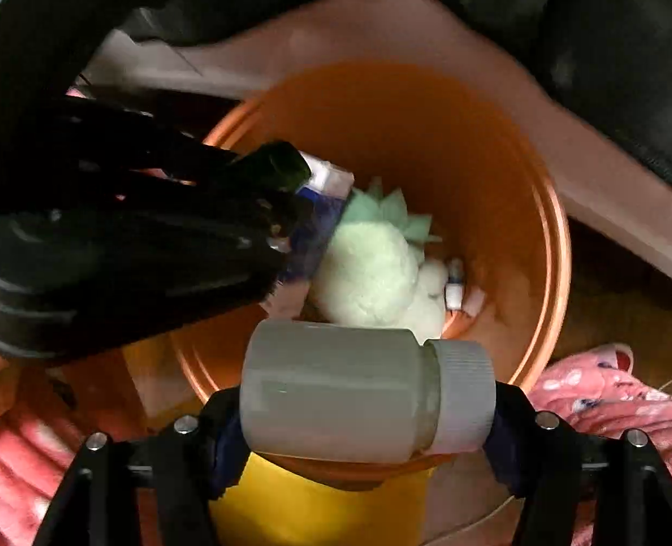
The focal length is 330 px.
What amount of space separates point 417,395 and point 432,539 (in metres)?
0.51

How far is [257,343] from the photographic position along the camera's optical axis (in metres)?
0.09

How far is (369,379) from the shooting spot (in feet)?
0.26

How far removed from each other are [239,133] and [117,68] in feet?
1.69

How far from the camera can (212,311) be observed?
6.8cm

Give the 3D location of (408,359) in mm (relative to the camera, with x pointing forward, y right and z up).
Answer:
(83, 18, -22)

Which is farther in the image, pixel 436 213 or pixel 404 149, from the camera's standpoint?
pixel 436 213

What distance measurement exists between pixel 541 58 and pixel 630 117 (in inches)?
1.57

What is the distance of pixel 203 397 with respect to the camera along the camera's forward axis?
182 mm

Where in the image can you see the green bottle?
[277,167]

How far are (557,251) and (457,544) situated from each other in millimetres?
508

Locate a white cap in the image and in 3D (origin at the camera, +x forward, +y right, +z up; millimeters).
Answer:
(464, 397), at (78, 33, -33)

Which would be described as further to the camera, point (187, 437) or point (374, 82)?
point (374, 82)

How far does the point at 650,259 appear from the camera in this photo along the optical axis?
23.4cm

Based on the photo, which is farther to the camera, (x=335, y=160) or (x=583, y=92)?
(x=335, y=160)

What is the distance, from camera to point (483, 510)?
36.8cm

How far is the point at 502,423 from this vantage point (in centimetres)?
7.5

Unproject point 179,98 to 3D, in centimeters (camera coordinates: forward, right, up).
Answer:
(54.0, -31.6, 34.1)

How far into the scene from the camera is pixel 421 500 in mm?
285
